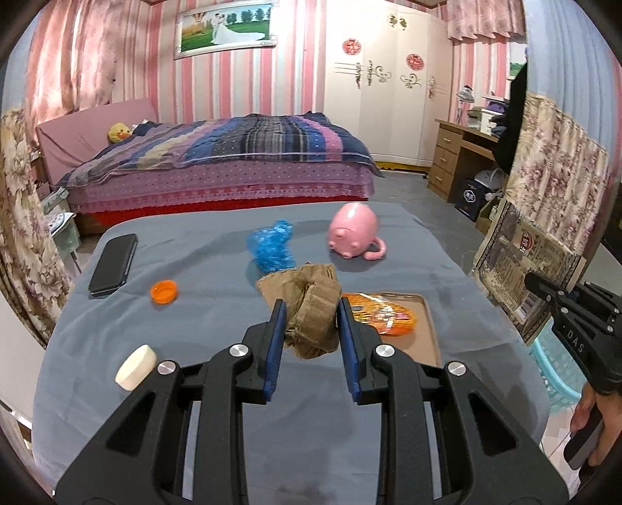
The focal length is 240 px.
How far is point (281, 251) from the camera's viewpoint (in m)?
0.345

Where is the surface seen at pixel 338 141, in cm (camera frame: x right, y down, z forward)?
(14.7, -56.1, 118.3)

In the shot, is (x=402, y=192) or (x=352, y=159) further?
(x=402, y=192)

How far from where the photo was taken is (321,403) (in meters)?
0.201

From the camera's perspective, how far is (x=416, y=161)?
2610mm

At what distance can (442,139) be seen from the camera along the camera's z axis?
1887 millimetres

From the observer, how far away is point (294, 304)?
11.8 centimetres

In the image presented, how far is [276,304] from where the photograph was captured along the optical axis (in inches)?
4.25

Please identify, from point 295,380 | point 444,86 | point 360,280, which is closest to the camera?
point 295,380

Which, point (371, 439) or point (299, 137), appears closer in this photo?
point (371, 439)

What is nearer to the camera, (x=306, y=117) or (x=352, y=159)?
(x=352, y=159)

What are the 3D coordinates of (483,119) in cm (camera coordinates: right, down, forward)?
(160.5, -118.4, 155.7)

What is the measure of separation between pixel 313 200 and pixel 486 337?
3.717ft

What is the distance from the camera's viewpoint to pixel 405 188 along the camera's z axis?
2160 mm

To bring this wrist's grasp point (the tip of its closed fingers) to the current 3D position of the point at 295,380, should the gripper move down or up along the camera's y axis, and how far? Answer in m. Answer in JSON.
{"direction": "down", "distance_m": 0.103}

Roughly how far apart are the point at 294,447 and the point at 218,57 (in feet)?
11.240

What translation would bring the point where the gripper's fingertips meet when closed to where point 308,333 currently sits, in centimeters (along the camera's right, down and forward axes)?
(-0.1, 0.6, -2.1)

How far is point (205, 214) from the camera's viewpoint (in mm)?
490

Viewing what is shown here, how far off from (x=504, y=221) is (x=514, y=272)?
5.8 centimetres

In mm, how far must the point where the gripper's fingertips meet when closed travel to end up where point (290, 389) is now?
137

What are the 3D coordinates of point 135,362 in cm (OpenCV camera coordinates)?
(-18.0, 11.8, 17.7)

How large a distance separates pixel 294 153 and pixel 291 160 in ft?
0.127

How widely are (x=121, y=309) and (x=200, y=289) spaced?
132 mm

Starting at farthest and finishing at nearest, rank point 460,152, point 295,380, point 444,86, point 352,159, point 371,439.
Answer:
point 444,86, point 460,152, point 352,159, point 295,380, point 371,439

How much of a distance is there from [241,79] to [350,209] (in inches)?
117.94

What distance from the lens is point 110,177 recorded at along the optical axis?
1.013 m

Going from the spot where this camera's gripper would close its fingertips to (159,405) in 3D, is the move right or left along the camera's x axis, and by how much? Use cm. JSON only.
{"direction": "left", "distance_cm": 4.0}
